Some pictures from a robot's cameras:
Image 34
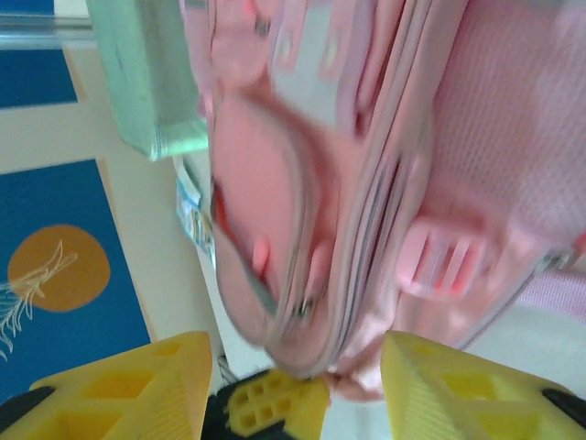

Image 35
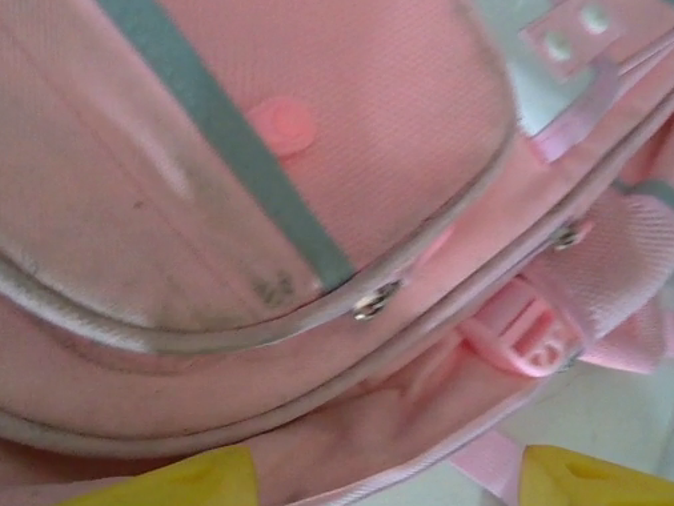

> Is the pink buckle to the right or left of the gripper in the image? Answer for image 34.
Right.
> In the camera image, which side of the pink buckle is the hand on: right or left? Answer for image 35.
Left.
